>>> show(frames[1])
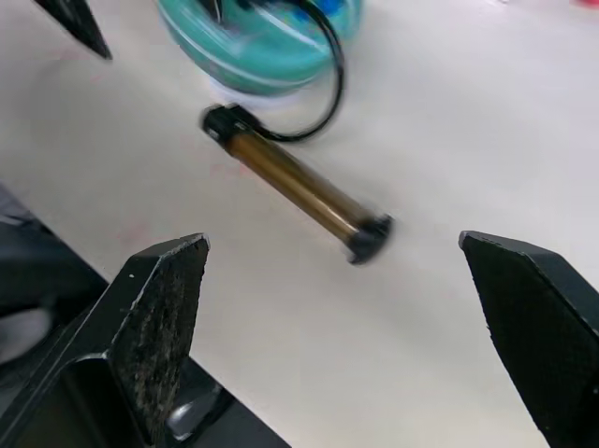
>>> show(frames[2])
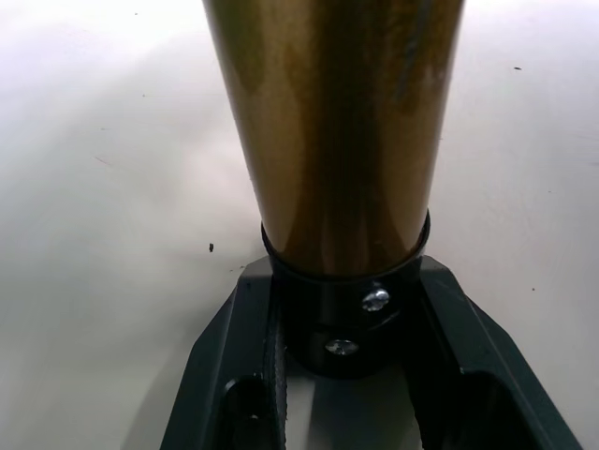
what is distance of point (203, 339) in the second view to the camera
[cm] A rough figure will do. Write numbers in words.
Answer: Six centimetres.
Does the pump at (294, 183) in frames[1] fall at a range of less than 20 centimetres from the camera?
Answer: Nope.
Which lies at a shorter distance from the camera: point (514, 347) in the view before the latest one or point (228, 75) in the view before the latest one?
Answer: Point (514, 347) in the view before the latest one.
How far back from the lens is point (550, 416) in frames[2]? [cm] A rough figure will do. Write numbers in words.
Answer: Six centimetres.
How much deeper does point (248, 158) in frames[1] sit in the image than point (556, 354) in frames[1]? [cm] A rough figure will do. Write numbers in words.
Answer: Twenty-three centimetres.
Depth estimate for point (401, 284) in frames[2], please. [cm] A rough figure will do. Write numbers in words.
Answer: Seven centimetres.
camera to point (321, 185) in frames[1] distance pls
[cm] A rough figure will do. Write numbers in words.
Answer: Twenty-nine centimetres.
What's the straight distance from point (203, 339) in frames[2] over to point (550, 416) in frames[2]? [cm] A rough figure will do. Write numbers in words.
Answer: Six centimetres.
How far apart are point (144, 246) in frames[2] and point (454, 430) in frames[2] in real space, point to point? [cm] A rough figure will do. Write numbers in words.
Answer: Nine centimetres.
